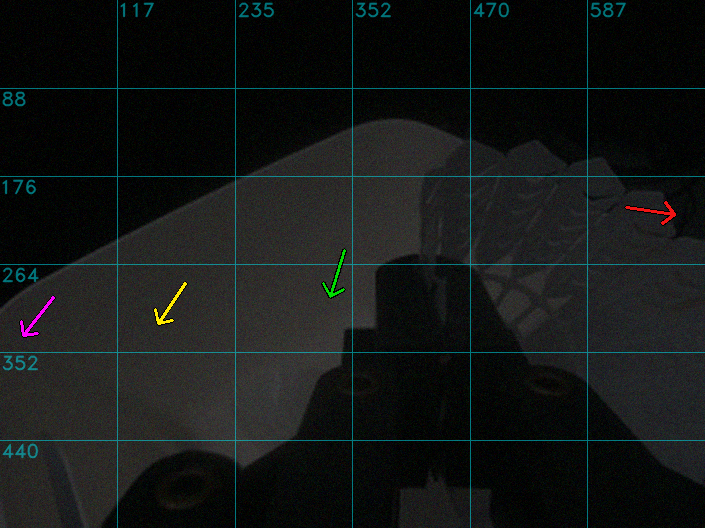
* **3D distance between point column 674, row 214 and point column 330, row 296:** 133.0 cm
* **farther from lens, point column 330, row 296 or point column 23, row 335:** Point column 330, row 296
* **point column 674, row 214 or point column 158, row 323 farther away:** Point column 674, row 214
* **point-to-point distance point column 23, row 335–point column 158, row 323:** 7.1 cm
